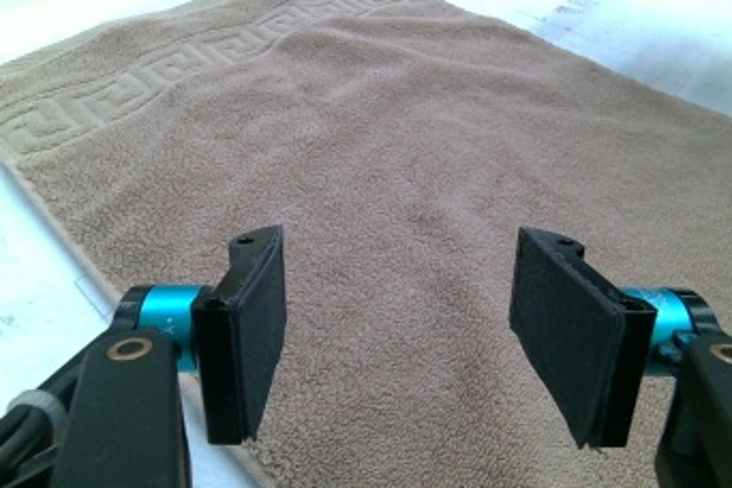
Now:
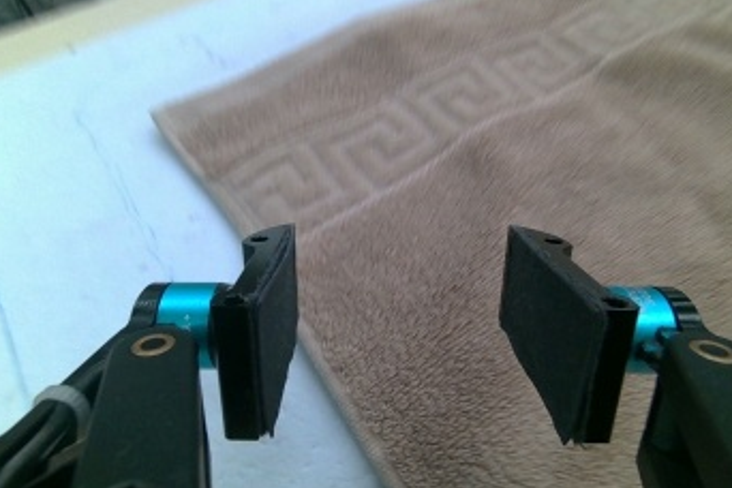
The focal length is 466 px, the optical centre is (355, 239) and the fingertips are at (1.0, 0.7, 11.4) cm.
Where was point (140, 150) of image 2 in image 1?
out of view
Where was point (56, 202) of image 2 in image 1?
out of view
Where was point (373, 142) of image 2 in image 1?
[105, 96]
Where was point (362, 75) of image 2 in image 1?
[104, 58]
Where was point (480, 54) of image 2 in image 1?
[193, 41]
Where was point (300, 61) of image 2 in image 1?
[56, 52]
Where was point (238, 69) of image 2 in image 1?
[5, 60]
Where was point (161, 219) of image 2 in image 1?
out of view
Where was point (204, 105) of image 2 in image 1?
out of view
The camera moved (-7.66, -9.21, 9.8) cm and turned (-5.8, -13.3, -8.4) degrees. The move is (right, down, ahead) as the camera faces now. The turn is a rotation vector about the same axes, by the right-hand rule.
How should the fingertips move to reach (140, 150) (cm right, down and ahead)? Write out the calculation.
In image 1: out of view, so can't triangulate
Depth ≈ 20.1 cm
Right of the camera = (x - centre x) * depth / focal length = (140 - 355) * 20.1 / 466 = -9.3 cm
Down from the camera = (y - centre y) * depth / focal length = (150 - 239) * 20.1 / 466 = -3.8 cm
Offset = (right, down, depth) - fingertips = (-9.3, -3.8, 20.1) - (1.0, 0.7, 11.4) = (-10.3, -4.5, 8.7) cm
Is that point where the fingertips would close? no
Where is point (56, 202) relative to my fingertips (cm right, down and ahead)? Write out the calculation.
In image 1: out of view, so can't triangulate
Depth ≈ 18.6 cm
Right of the camera ≈ -12.1 cm
Down from the camera ≈ -1.5 cm
Offset = (right, down, depth) - fingertips = (-12.1, -1.5, 18.6) - (1.0, 0.7, 11.4) = (-13.1, -2.2, 7.2) cm
Is that point where the fingertips would close? no
